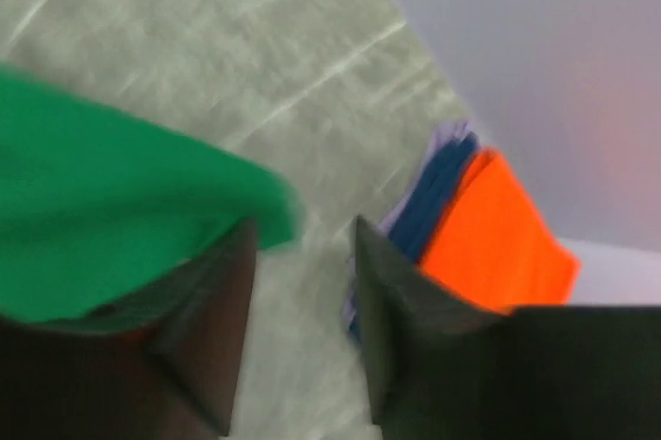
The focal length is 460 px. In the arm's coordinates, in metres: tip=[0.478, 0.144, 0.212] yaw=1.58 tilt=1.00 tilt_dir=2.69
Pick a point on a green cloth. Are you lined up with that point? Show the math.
Green cloth: at (27, 238)
Going straight down, the gripper lands at: (152, 194)
Error right in the image ~ -0.073 m
Error up in the image ~ -0.023 m
Image right, in the arm's axes = (cos(yaw), sin(yaw)) = (cos(1.58), sin(1.58)) = (-0.009, 1.000)
Image up, in the arm's axes = (-sin(yaw), cos(yaw)) = (-1.000, -0.009)
Move = error right * image right + error up * image up = -0.073 * (-0.009, 1.000) + (-0.023) * (-1.000, -0.009) = (0.024, -0.073) m
Goal = tip + move = (0.478, 0.144) + (0.024, -0.073) = (0.502, 0.071) m
Length of the move = sqrt(0.024**2 + (-0.073)**2) = 0.077 m
Lined up (within 0.02 m)? 0.077 >= 0.02, so no
